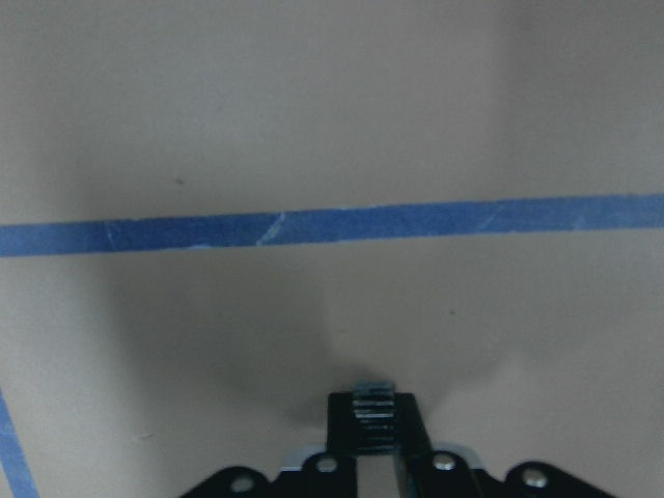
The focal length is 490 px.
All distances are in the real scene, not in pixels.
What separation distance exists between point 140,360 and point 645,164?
0.17 m

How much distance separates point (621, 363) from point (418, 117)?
0.11 m

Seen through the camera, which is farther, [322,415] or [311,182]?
[322,415]

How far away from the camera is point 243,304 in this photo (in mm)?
153

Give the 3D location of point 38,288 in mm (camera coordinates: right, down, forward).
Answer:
(-95, 13, 153)

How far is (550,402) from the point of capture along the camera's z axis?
16.5cm

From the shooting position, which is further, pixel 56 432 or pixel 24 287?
pixel 56 432

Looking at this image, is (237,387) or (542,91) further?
(237,387)

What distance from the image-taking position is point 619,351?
156 millimetres

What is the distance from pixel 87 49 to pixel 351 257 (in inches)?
3.54

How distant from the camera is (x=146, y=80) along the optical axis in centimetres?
12.8

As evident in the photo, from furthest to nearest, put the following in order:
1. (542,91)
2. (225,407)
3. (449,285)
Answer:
(225,407) > (449,285) > (542,91)

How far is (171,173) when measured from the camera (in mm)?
138

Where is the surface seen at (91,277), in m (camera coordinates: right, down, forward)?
(-0.077, 0.009, 0.151)

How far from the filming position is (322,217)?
0.14 meters

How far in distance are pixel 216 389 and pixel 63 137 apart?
3.62 inches

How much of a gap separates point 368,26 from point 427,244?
62 millimetres

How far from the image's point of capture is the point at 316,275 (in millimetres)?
149

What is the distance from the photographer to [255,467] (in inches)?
7.07

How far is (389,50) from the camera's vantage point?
4.86 inches

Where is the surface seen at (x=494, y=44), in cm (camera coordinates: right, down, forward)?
(3.9, -5.2, 12.2)

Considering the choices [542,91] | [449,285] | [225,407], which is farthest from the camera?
[225,407]
